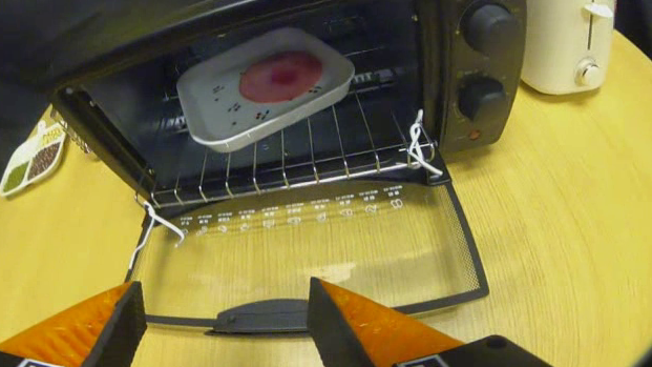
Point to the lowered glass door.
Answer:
[306, 253]

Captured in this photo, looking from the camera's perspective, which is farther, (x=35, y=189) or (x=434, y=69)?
(x=35, y=189)

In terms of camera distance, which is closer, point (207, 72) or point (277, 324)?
point (277, 324)

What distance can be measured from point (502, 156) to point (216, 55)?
323 mm

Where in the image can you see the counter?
(579, 205)

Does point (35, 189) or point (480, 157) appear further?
point (35, 189)

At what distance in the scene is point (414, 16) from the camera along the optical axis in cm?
17.5

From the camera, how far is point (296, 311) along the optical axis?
8.64 inches

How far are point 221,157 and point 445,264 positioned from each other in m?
0.204

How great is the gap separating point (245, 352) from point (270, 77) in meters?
0.270

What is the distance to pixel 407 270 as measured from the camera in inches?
9.07

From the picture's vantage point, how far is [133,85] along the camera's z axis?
0.830ft

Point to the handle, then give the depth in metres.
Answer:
(261, 315), 0.220 metres

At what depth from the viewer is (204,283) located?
250 mm

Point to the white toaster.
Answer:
(566,17)

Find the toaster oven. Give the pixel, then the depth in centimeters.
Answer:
(285,69), 30.6 centimeters

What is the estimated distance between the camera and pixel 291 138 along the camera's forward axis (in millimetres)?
274

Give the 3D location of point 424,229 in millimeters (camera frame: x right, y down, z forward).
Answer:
(78, 41, 252)

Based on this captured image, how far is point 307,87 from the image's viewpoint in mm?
285

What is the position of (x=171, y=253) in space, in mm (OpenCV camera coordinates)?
(-134, 76, 277)

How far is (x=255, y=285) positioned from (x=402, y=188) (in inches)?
5.80

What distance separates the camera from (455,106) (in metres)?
0.231
